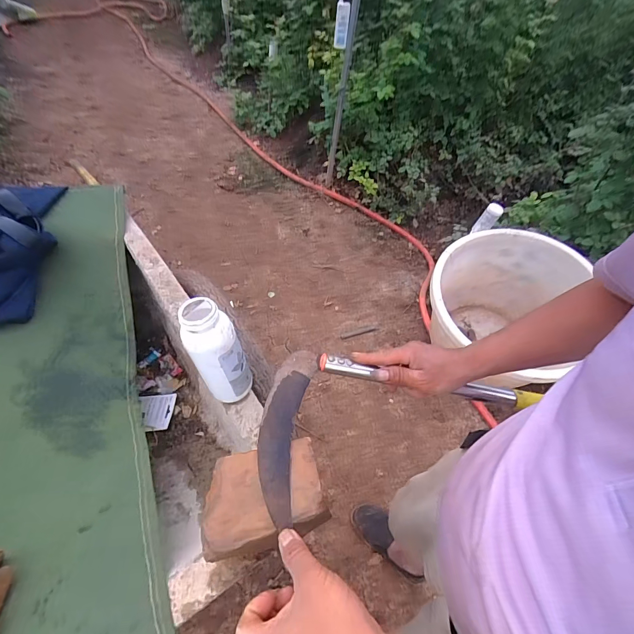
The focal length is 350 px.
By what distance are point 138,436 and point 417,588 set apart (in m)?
0.887

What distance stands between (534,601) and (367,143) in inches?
81.68

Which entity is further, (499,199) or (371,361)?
(499,199)

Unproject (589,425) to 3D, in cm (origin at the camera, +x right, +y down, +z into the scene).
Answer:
(18.9, 7.5, 24.6)

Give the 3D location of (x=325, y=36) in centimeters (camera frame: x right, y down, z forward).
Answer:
(4.4, -145.6, 183.5)

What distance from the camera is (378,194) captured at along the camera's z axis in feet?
6.887

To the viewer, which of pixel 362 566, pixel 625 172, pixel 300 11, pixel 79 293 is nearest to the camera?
pixel 79 293

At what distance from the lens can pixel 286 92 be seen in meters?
2.354

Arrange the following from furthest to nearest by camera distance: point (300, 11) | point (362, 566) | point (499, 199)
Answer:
point (499, 199) > point (300, 11) > point (362, 566)

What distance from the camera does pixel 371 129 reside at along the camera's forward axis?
189.4 cm

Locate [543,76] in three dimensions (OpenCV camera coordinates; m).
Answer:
(1.333, -1.417, 2.083)

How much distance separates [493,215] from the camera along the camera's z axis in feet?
3.972

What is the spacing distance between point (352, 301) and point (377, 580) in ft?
3.415

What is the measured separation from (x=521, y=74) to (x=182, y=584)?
2641 mm

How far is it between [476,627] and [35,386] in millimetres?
817

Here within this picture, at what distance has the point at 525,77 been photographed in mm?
2013

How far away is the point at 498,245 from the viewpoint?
1.266m

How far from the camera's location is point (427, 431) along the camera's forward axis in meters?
1.297

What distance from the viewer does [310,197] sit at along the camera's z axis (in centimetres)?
210.8

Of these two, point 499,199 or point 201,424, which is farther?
point 499,199

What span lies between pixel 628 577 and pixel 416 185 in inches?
85.36

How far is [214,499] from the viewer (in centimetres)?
38.1
